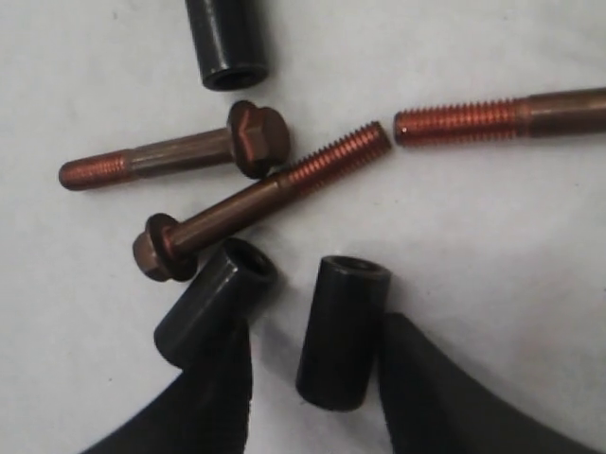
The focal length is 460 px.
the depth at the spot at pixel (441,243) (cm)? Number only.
11.0

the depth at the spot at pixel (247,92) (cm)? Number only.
12.2

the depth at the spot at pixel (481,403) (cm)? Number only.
7.6

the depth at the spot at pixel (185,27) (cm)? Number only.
12.7

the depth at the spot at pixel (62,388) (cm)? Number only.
14.9

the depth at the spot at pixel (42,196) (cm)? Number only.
14.6

